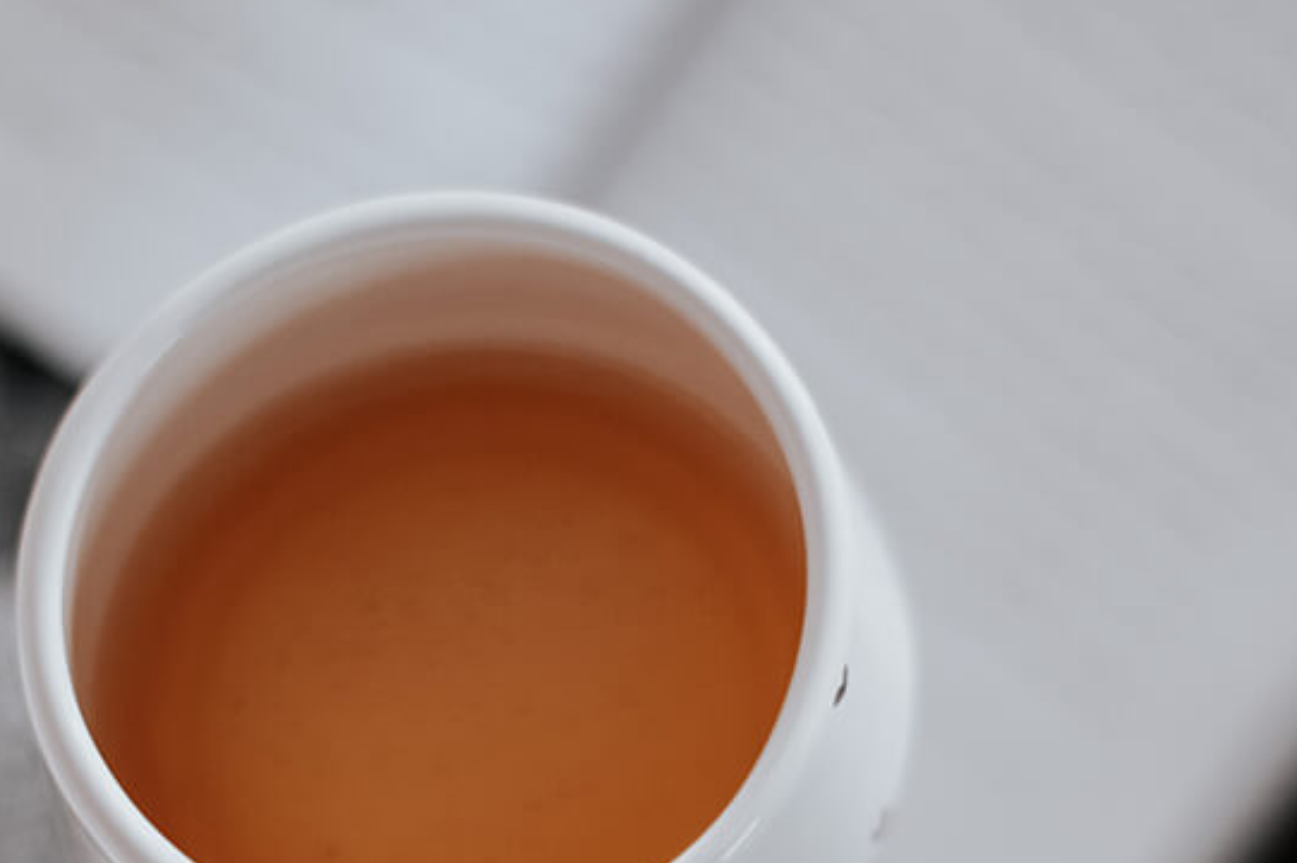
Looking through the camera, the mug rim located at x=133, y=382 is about 331 mm away.
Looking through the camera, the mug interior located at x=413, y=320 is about 364 mm away.
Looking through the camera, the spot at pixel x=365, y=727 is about 355 mm away.
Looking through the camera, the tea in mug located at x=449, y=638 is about 359 mm away.
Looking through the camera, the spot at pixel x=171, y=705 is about 362 mm away.
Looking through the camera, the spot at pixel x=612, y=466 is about 371 mm away.
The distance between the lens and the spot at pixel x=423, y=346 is 370 mm.
